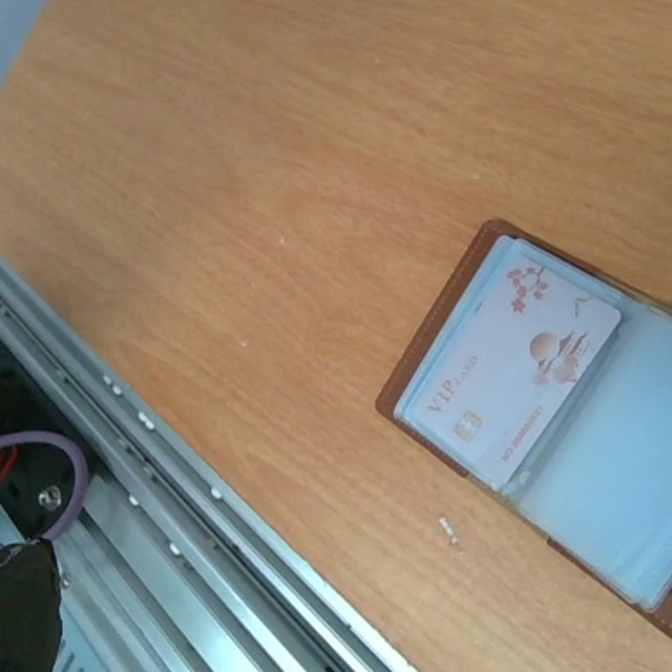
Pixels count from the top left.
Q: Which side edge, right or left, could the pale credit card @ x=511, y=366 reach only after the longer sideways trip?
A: Left.
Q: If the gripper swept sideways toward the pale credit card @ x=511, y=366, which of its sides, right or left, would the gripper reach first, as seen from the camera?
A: Left.
